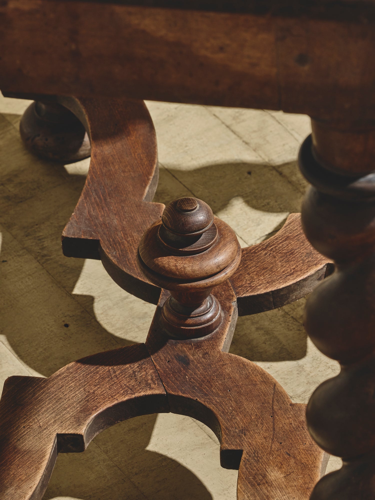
### How far does the camera sit from the bulbous turned leg at 54,133, in mm? Answer in JSON.
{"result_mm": 1165}

